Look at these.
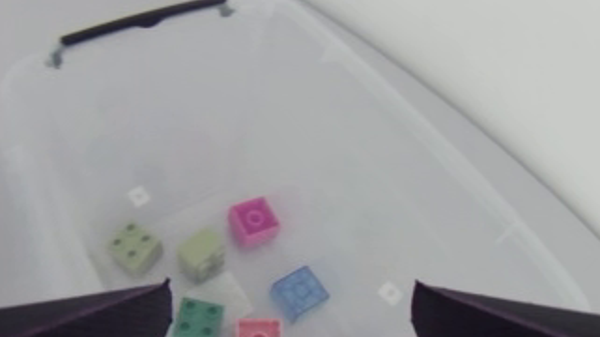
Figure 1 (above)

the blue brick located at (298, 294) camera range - 31 centimetres
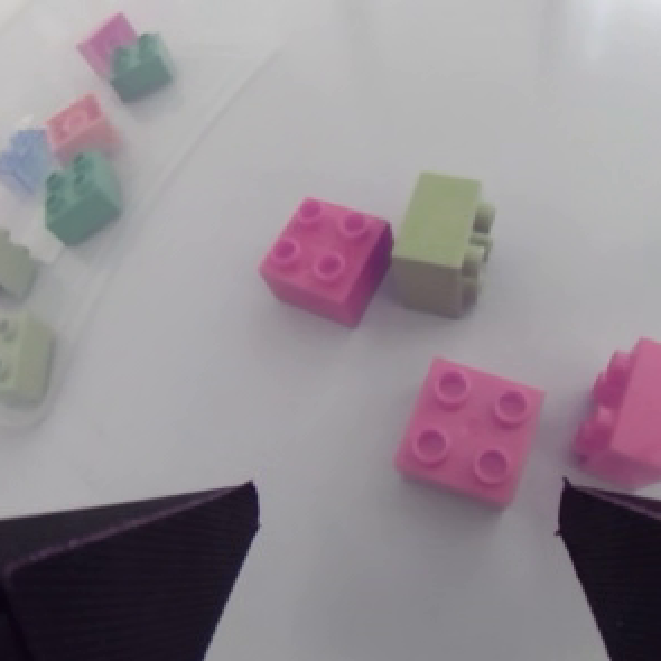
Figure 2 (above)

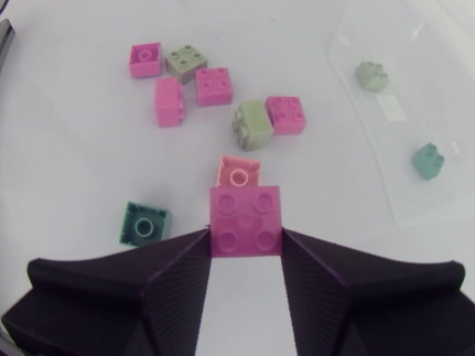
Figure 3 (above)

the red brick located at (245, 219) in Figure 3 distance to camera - 10 centimetres
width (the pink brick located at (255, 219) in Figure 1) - 4 centimetres
